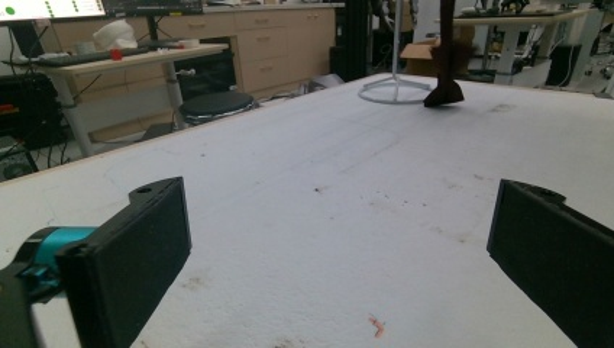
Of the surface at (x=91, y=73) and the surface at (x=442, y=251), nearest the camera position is the surface at (x=442, y=251).
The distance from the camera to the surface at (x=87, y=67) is 1159 mm.
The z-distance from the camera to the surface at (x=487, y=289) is 174 mm.
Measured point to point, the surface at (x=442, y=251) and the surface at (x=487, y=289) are 34 mm apart.
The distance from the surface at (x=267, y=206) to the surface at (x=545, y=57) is 2820 mm.
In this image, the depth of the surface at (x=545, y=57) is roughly 2272 mm.
